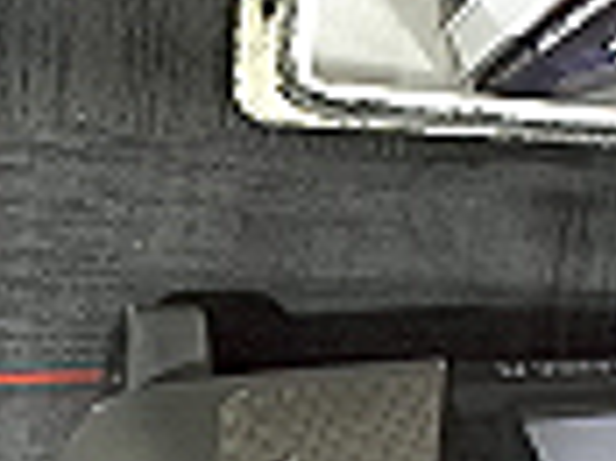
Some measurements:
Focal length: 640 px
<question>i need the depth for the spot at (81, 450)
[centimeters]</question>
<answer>34.6 cm</answer>
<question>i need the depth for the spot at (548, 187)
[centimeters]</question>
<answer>60.8 cm</answer>
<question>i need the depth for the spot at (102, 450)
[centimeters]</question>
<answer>33.5 cm</answer>
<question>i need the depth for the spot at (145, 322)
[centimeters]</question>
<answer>43.6 cm</answer>
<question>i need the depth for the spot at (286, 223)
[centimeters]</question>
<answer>54.5 cm</answer>
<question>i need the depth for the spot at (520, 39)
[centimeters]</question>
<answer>44.6 cm</answer>
